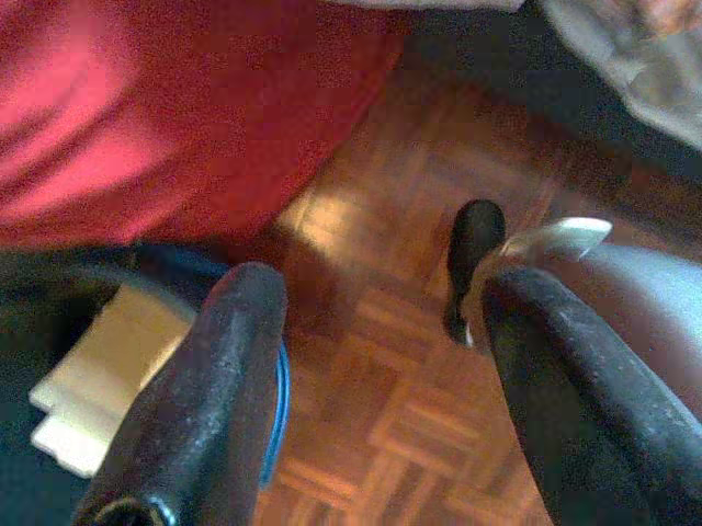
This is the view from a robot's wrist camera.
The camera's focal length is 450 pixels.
Of point (500, 311) and point (414, 437), the one nearer the lens is point (500, 311).
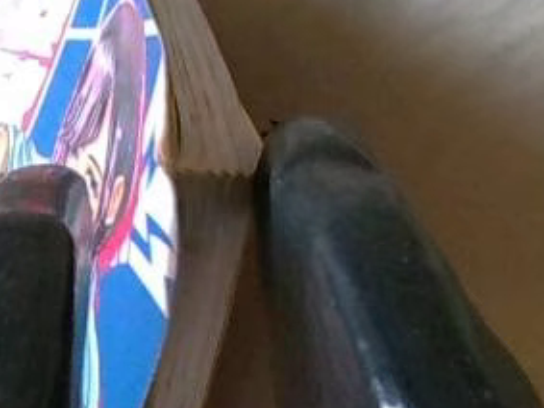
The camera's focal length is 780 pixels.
Of point (20, 24) and point (283, 133), the one nearer the lens is point (283, 133).
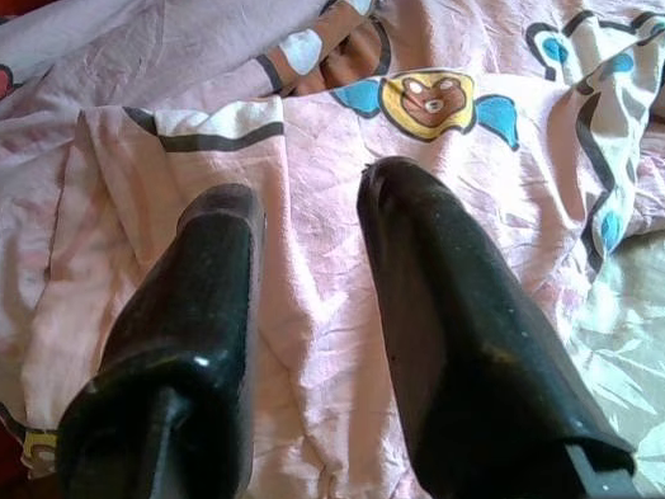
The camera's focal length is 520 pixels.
Of the pink blanket @ (321, 155) and point (312, 3), the one nearer the lens is the pink blanket @ (321, 155).
